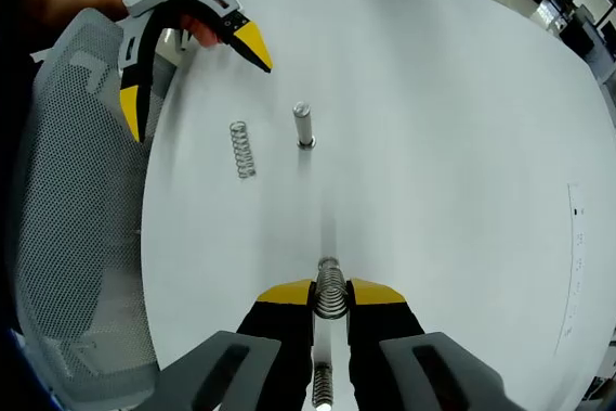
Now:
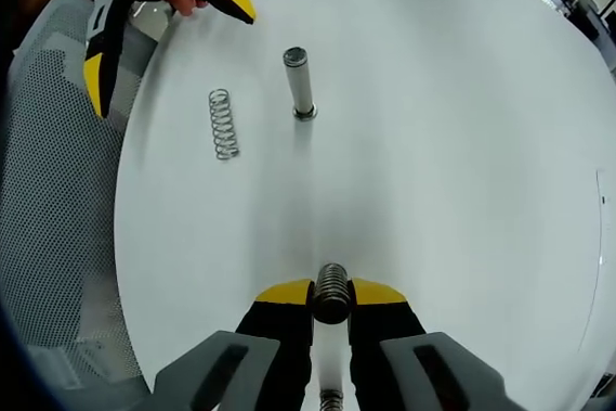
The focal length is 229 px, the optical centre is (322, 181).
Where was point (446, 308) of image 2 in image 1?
[418, 302]
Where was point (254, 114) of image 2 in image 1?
[267, 143]
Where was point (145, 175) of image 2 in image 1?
[172, 187]
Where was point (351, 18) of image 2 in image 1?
[348, 58]
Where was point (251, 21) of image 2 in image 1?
[269, 70]
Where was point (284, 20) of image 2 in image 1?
[291, 57]
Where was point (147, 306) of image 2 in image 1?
[169, 297]
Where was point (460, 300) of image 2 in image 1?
[430, 296]
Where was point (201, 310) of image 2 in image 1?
[219, 298]
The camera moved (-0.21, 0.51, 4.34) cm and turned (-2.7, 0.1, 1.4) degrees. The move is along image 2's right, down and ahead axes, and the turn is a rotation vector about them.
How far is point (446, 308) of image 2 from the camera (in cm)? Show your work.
Match in image 1: (418, 302)
Lens distortion: too large to triangulate
Depth ≈ 11.9 cm
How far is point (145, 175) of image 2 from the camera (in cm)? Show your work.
Match in image 1: (172, 187)
Lens distortion: too large to triangulate
Depth ≈ 14.6 cm
